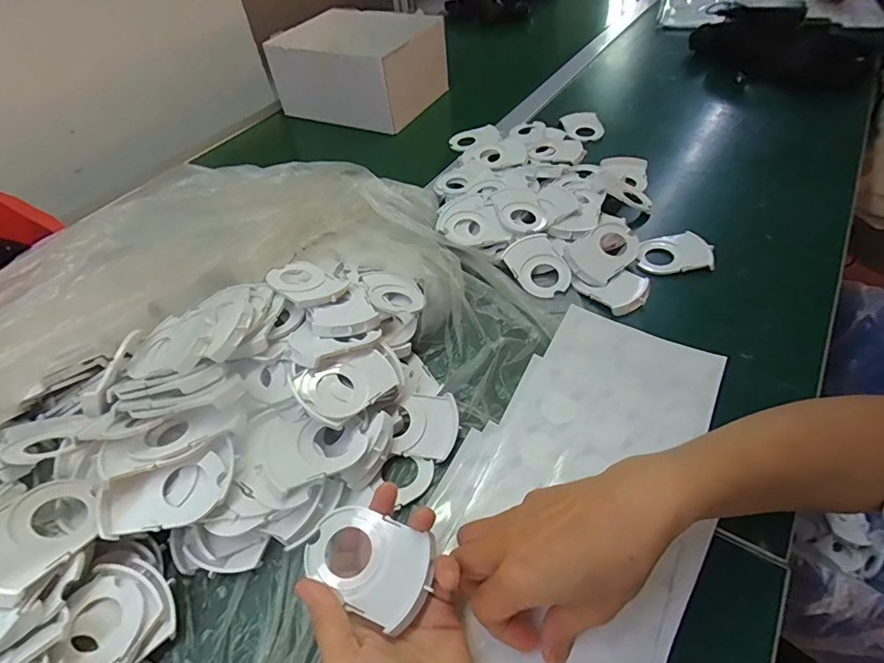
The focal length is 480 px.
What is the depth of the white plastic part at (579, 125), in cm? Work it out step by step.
Opposite edges: (561, 126), (603, 126)
Real span ≈ 6.5 cm
Span in pixels = 603 - 561 = 42 px
Distance = focal length * real span / span in pixels = 480 * 6.5 / 42 = 74.3 cm
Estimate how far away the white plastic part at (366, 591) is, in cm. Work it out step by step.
Opposite edges: (320, 521), (432, 591)
Real span ≈ 8.2 cm
Span in pixels = sqrt((432 - 320)^2 + (591 - 521)^2) = 132 px
Distance = focal length * real span / span in pixels = 480 * 8.2 / 132 = 29.8 cm
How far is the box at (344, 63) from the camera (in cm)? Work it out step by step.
Opposite edges: (267, 64), (448, 76)
Real span ≈ 31.6 cm
Span in pixels = sqrt((448 - 267)^2 + (76 - 64)^2) = 181 px
Distance = focal length * real span / span in pixels = 480 * 31.6 / 181 = 83.8 cm
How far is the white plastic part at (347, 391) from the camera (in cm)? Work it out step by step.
Opposite edges: (297, 401), (400, 363)
Real span ≈ 8.9 cm
Span in pixels = sqrt((400 - 297)^2 + (401 - 363)^2) = 110 px
Distance = focal length * real span / span in pixels = 480 * 8.9 / 110 = 38.8 cm
